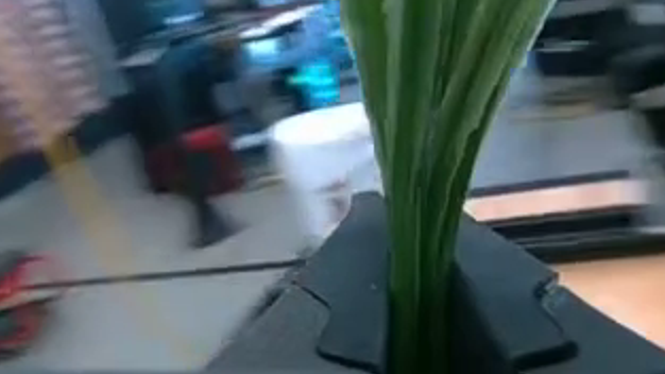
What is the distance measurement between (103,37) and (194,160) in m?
1.151

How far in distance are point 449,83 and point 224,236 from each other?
365.0 centimetres

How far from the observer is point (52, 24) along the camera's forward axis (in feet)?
13.407

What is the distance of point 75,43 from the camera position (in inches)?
163.17

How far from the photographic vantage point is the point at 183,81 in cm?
413.4

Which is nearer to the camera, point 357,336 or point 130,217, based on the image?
point 357,336

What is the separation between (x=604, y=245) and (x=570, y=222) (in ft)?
0.197

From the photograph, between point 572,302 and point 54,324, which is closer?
point 572,302

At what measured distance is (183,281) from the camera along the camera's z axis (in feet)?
10.854

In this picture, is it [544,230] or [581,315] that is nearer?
[581,315]

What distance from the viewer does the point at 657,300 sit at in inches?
21.55

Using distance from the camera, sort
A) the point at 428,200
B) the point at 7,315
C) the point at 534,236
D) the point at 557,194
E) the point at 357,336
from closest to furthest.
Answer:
the point at 357,336 < the point at 428,200 < the point at 534,236 < the point at 557,194 < the point at 7,315

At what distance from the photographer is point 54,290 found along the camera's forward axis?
366.7cm

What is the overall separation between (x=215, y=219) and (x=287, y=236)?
0.481 m

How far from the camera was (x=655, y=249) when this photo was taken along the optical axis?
0.611 meters

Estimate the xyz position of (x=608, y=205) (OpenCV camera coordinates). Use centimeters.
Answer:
(27.6, 1.8, 68.6)

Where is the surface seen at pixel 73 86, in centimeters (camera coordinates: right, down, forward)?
(-158.1, -61.8, 418.1)

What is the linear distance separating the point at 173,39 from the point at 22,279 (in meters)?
1.738

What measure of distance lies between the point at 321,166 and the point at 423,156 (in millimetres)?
2486

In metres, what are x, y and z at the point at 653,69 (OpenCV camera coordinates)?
(0.210, -0.077, 0.439)

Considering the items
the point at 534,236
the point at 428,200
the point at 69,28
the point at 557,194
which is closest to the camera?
the point at 428,200

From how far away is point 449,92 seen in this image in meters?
0.084

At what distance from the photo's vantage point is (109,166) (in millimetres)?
4613
